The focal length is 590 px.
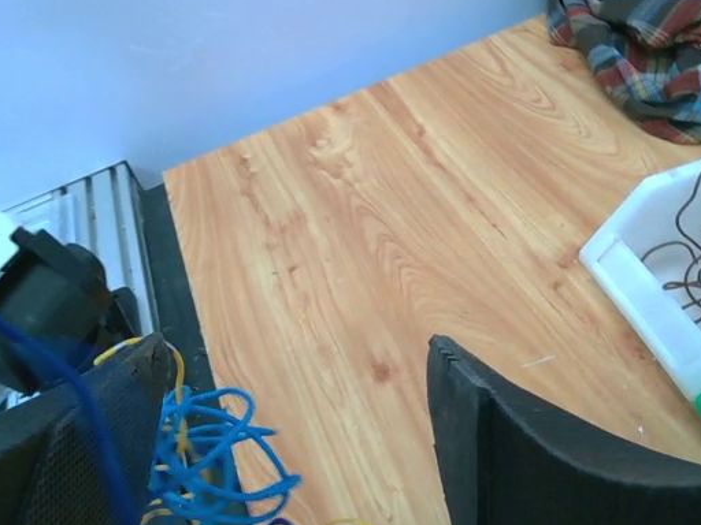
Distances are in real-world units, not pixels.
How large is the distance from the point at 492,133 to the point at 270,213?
0.221 m

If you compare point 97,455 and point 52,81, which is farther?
point 52,81

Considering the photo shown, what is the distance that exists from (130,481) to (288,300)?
35.9cm

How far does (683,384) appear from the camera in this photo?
33.1cm

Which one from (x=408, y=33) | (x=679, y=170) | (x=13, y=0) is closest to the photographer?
(x=679, y=170)

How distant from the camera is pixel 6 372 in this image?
1.104 feet

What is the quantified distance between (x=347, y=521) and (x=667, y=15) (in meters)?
0.508

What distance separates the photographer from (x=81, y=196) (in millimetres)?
637

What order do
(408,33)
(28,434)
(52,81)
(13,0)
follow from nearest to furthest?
(28,434) → (13,0) → (52,81) → (408,33)

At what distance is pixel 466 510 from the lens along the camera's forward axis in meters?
0.108

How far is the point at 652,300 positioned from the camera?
35.8 centimetres

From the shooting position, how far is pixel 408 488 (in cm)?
35.3

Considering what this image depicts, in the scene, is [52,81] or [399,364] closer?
[399,364]

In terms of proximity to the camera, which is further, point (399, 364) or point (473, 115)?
point (473, 115)

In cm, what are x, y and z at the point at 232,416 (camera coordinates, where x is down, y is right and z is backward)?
(10.8, -8.3, -40.7)

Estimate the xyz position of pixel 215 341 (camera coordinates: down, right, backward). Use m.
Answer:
(0.063, -0.108, -0.462)

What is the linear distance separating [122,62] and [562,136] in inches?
17.17

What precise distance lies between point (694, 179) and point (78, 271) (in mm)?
381

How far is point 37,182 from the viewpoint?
0.645 metres

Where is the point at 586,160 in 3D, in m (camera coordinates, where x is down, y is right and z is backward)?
(-0.086, 0.200, -0.511)

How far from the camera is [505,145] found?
546 millimetres

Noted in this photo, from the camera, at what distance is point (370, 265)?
0.480 meters

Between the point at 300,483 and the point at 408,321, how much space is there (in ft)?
0.455
